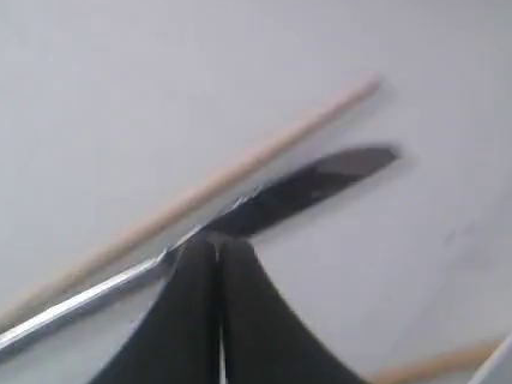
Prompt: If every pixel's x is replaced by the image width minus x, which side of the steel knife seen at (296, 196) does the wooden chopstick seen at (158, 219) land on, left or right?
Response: right

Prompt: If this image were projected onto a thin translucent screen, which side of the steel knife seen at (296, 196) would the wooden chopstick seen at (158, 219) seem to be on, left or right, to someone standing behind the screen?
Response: right

